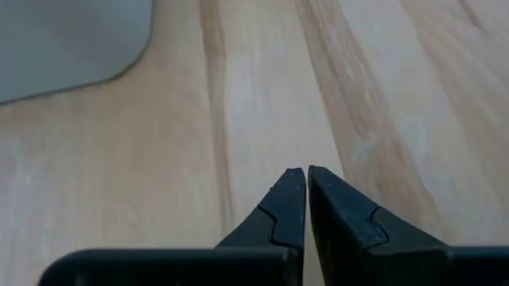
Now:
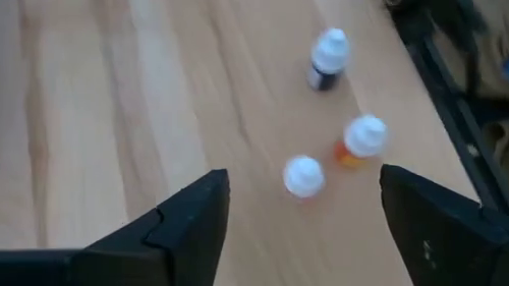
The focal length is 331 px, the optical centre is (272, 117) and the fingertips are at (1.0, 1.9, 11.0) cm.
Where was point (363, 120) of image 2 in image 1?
out of view
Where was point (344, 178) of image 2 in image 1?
out of view
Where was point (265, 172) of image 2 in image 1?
out of view
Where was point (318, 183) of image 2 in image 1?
out of view
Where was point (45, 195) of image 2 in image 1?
[222, 94]
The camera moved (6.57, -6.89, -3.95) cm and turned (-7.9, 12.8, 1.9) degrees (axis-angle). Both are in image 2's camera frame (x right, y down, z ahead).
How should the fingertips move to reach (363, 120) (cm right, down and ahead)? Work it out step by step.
Match in image 1: out of view, so can't triangulate
Depth ~ 14.5 cm
Right of the camera = (x - centre x) * depth / focal length = (363 - 272) * 14.5 / 331 = 4.0 cm
Down from the camera = (y - centre y) * depth / focal length = (120 - 117) * 14.5 / 331 = 0.1 cm
From the fingertips = (right, down, depth) - fingertips = (4.0, 0.1, 14.5) - (1.0, 1.9, 11.0) = (3.0, -1.8, 3.5) cm
Would closing now pinch that exact spot? no
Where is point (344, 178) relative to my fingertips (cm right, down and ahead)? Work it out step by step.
Match in image 1: out of view, so can't triangulate
Depth ~ 17.5 cm
Right of the camera = (x - centre x) * depth / focal length = (344 - 272) * 17.5 / 331 = 3.8 cm
Down from the camera = (y - centre y) * depth / focal length = (178 - 117) * 17.5 / 331 = 3.2 cm
From the fingertips = (right, down, depth) - fingertips = (3.8, 3.2, 17.5) - (1.0, 1.9, 11.0) = (2.8, 1.3, 6.5) cm
Would closing now pinch that exact spot? no
